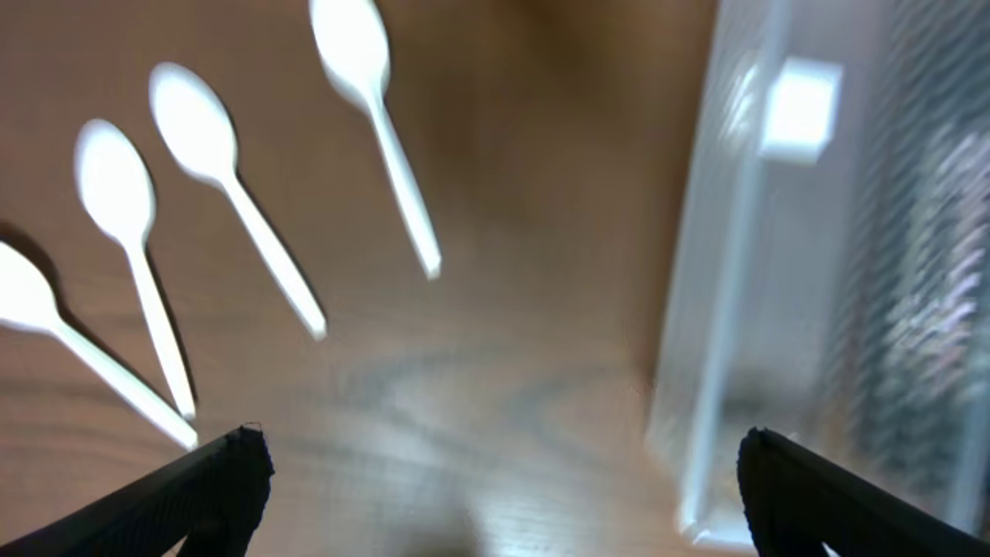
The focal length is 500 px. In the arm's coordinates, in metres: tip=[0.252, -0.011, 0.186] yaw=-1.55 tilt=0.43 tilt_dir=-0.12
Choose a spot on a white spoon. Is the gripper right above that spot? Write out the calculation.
White spoon: pixel (28, 311)
Spot straight below the gripper: (474, 324)
Offset right in the picture: about -0.250 m
Offset up in the picture: about 0.006 m
Picture right, in the arm's axes = (cos(yaw), sin(yaw)) = (cos(-1.55), sin(-1.55)) = (0.021, -1.000)
Picture up, in the arm's axes = (-sin(yaw), cos(yaw)) = (1.000, 0.021)
Move = offset right * picture right + offset up * picture up = -0.250 * (0.021, -1.000) + 0.006 * (1.000, 0.021) = (0.001, 0.250) m
Target = tip + move = (0.252, -0.011) + (0.001, 0.250) = (0.253, 0.239) m
Distance to move = sqrt(0.001^2 + 0.250^2) = 0.250 m
Lined up (within 0.02 m)? 0.250 >= 0.02, so no
